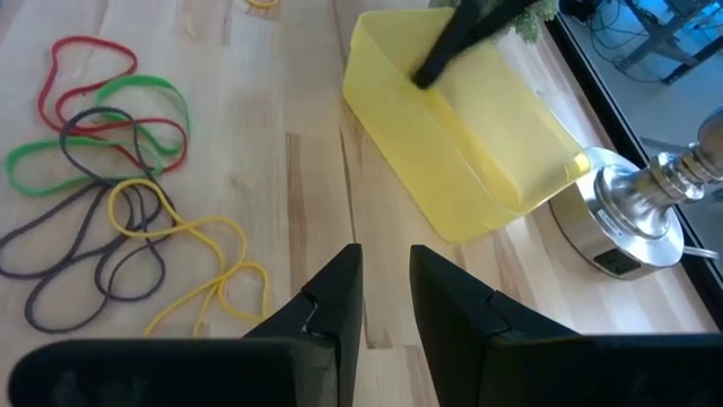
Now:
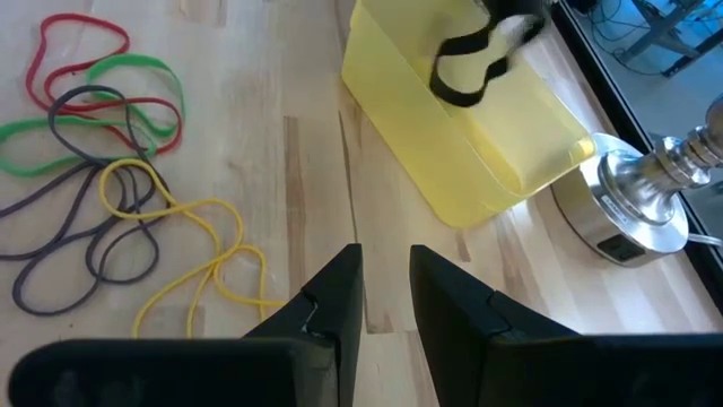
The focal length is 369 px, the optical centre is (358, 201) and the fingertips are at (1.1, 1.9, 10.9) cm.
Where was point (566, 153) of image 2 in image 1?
[562, 169]
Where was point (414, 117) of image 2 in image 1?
[412, 134]
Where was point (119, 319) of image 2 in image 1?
[126, 335]
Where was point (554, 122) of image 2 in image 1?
[550, 138]
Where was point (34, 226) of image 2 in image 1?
[45, 245]
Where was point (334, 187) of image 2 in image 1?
[335, 202]
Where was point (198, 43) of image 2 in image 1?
[203, 63]
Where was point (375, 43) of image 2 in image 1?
[374, 62]
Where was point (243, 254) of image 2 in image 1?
[247, 271]
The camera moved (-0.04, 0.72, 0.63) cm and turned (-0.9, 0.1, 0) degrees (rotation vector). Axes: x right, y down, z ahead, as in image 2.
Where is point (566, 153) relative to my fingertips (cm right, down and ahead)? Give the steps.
Same point in image 1: (562, 169)
Lens distortion: small
Without the rotation = (562, 169) rotated by (0.9, -0.1, 0) degrees = (561, 163)
Disparity in y = 163 - 153 = 10 px
Pixels from centre = 163 - 201 = -38 px
Depth = (focal length * move down - pixels from centre * move ahead) / disparity = (369 * 0.72 - (-38) * 0.63) / 10 = (265.68 - (-23.94)) / 10 = 289.62 / 10 = 29.0 cm
Right of the camera ~ 16.5 cm
Down from the camera ~ -3.8 cm
Offset = (right, down, depth) - fingertips = (16.5, -3.8, 29.0) - (1.1, 1.9, 10.9) = (15.4, -5.7, 18.1) cm
Between the fingers? no
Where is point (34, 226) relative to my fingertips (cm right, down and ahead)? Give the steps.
Same point in image 1: (45, 245)
Lens distortion: small
Without the rotation = (45, 245) rotated by (0.9, -0.1, 0) degrees = (44, 239)
Disparity in y = 239 - 226 = 13 px
Pixels from centre = 239 - 201 = 38 px
Depth = (focal length * move down - pixels from centre * move ahead) / disparity = (369 * 0.72 - 38 * 0.63) / 13 = (265.68 - 23.94) / 13 = 241.74 / 13 = 18.6 cm
Right of the camera ~ -16.6 cm
Down from the camera ~ 1.3 cm
Offset = (right, down, depth) - fingertips = (-16.6, 1.3, 18.6) - (1.1, 1.9, 10.9) = (-17.7, -0.6, 7.7) cm
Between the fingers? no
